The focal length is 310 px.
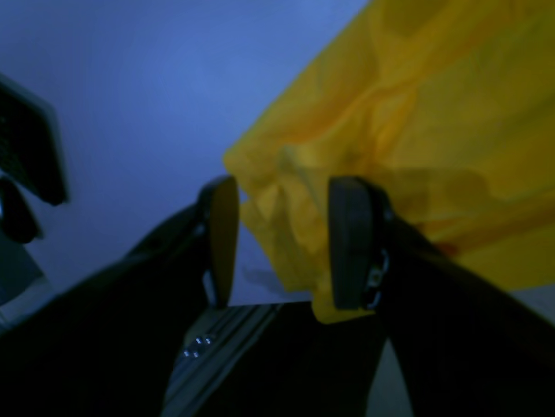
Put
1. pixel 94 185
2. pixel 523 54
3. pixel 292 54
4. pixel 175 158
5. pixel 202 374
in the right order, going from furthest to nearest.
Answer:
1. pixel 202 374
2. pixel 94 185
3. pixel 175 158
4. pixel 292 54
5. pixel 523 54

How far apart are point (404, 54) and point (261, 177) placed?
0.103 m

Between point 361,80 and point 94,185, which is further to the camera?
point 94,185

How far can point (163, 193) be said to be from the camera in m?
0.292

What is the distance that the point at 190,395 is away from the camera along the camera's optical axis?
50.9 cm

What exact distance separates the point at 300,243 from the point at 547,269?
5.01 inches

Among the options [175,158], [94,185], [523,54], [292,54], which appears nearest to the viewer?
[523,54]

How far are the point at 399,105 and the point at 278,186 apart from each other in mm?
82

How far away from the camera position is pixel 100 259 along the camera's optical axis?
446mm

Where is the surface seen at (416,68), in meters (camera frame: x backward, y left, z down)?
(-0.135, -0.061, -0.061)

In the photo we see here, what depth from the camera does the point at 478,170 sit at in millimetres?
125

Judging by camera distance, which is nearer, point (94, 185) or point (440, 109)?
point (440, 109)

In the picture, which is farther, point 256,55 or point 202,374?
point 202,374

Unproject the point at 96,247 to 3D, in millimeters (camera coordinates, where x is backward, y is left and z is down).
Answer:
(-435, 245, 53)

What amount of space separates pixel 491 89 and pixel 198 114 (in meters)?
0.172

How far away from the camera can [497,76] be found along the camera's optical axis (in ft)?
0.393

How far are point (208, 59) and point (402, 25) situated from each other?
11.4 cm

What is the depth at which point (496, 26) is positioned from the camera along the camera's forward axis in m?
0.114

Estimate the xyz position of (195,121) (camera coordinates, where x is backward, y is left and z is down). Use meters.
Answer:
(-0.225, 0.057, -0.061)

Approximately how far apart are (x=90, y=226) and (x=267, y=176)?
0.327 metres

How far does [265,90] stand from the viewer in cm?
17.6

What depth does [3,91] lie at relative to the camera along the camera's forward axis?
355 mm

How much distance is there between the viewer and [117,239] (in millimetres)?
390
